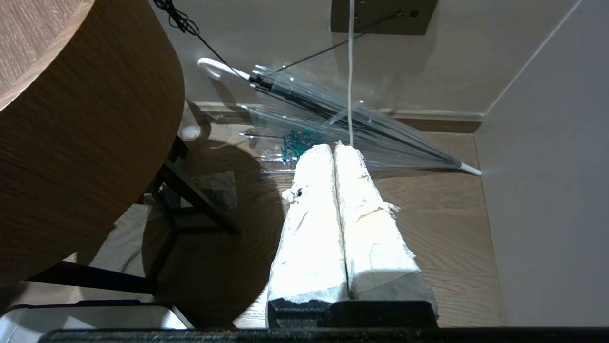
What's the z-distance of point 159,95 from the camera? 30.6 centimeters
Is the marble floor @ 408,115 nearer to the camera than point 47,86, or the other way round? No marble floor in view
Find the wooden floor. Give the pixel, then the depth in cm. 437,224, 73.3 centimeters
